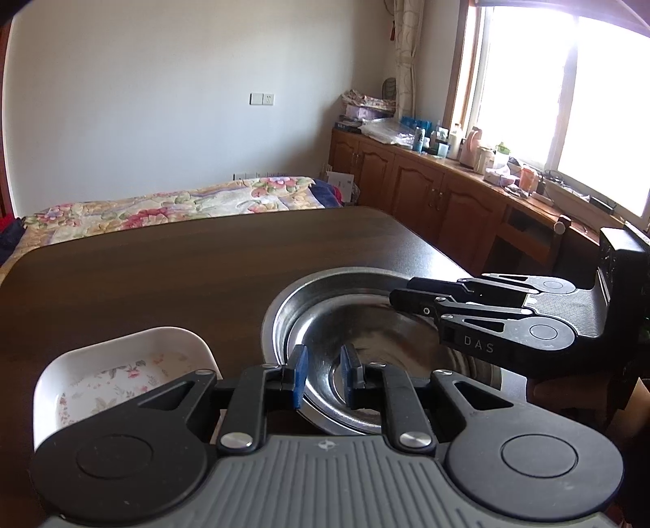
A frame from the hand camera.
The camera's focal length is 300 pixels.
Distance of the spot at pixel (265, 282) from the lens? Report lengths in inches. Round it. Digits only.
13
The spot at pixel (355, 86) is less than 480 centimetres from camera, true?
Yes
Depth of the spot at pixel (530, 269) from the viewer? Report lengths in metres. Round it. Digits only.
1.16
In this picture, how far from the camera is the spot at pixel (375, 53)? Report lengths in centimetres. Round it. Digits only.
188
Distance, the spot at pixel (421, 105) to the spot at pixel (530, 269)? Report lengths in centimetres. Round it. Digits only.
137
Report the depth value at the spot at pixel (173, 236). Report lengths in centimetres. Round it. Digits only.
40
